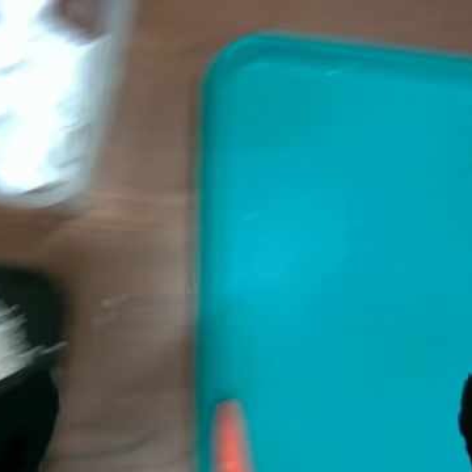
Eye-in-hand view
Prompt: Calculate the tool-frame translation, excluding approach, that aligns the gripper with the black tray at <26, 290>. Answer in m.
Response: Shift 0.153 meters left and 0.082 meters down.

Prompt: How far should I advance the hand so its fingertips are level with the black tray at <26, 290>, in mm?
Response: Something like 163 millimeters.

